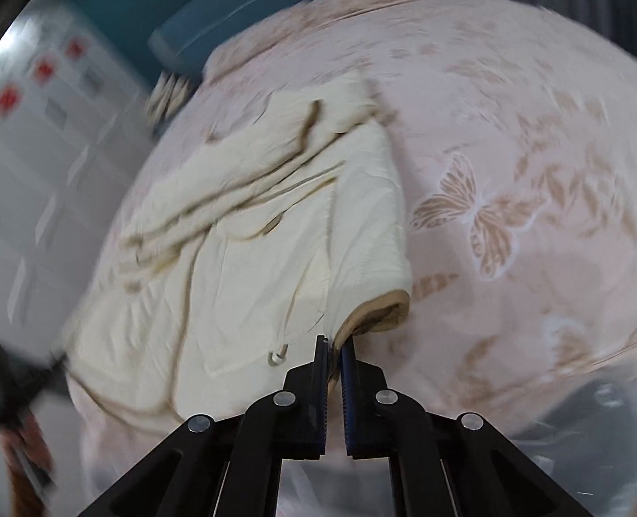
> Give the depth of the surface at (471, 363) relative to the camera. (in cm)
Roughly 16.1 centimetres
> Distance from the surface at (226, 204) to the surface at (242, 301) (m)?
Roughly 0.154 metres
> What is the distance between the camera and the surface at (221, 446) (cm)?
Roughly 6.1 centimetres
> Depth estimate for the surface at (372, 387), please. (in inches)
Roughly 3.2 inches
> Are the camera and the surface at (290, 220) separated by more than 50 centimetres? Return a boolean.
False
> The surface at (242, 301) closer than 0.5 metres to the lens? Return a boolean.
True
